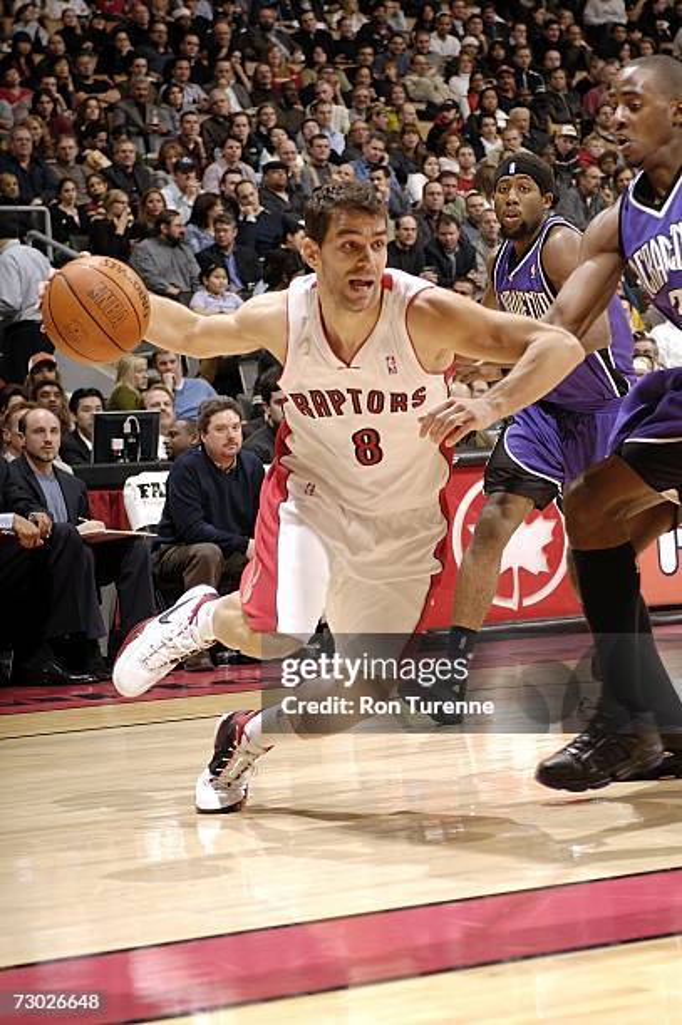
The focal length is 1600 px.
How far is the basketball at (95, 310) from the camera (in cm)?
431.2
